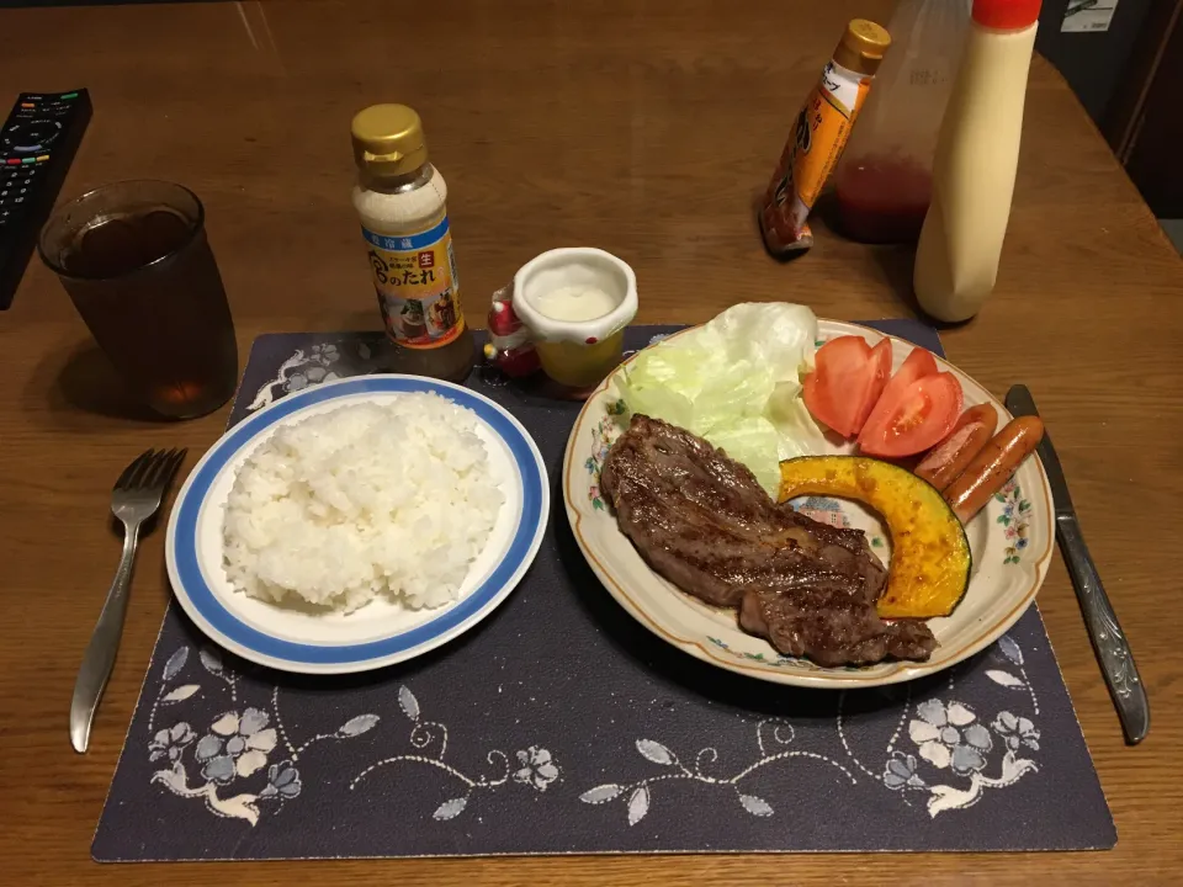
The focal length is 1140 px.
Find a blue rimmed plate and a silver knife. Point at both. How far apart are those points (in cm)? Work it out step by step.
Blue rimmed plate: at (380, 616), depth ≈ 54.1 cm
Silver knife: at (1091, 590), depth ≈ 56.2 cm
Difference across the image ≈ 34.7 cm
Depth difference = 56.2 − 54.1 = 2.1 cm
Straight-line distance = √(difference across the image² + depth difference²) = √(34.7² + 2.1²) = 34.8 cm
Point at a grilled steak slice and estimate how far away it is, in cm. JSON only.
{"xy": [751, 551], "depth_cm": 54.9}
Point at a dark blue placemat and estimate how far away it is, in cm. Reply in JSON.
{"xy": [581, 727], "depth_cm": 52.3}
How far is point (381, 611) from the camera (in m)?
0.54
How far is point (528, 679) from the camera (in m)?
0.54
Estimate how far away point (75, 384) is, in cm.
66.8
